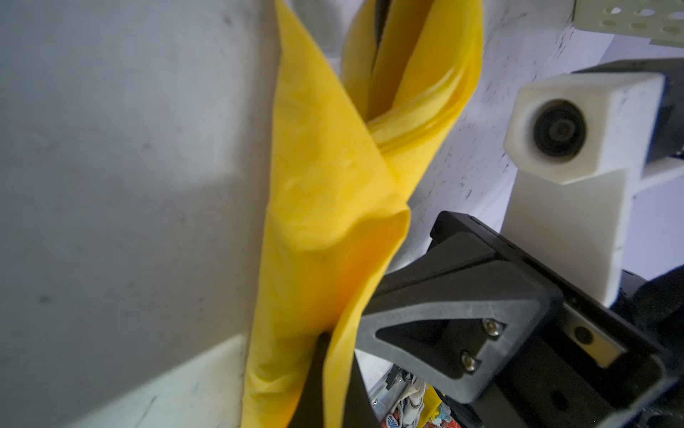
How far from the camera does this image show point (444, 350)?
0.391ft

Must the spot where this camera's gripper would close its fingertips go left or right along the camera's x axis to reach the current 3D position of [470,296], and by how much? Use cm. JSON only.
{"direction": "right", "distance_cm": 5.5}

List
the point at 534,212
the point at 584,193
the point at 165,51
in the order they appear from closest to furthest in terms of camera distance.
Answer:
the point at 165,51
the point at 584,193
the point at 534,212

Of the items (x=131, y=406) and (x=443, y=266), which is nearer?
(x=131, y=406)

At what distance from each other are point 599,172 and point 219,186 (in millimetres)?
114

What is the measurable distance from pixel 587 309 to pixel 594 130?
7.0 centimetres

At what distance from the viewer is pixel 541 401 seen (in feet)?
0.331

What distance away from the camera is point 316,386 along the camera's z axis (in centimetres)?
6.7

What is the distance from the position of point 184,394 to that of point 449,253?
4.71 inches

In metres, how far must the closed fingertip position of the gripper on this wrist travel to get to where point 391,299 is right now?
0.030

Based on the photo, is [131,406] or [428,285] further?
[428,285]

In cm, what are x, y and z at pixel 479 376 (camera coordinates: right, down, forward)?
(6.6, 7.1, 10.9)

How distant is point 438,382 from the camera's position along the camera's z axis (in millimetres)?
113

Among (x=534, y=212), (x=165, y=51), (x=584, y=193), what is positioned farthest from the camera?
(x=534, y=212)

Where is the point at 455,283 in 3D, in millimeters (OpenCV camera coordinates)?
(51, 29, 103)

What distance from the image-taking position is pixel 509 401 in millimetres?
106

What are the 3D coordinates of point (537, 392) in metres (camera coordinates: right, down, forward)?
(0.086, 0.073, 0.102)

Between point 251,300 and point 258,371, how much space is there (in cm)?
2.8

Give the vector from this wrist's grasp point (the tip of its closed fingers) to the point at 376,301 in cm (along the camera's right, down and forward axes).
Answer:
(1.8, -1.5, 0.6)

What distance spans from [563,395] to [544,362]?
1.1 cm

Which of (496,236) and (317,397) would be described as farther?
(496,236)

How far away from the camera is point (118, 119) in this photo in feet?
0.128

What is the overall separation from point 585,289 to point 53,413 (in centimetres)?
17.9

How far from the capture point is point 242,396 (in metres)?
0.107

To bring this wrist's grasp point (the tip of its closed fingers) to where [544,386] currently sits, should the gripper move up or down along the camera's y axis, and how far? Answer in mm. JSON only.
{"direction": "down", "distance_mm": 18}

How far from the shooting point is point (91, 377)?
5.7cm

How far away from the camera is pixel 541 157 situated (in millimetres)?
93
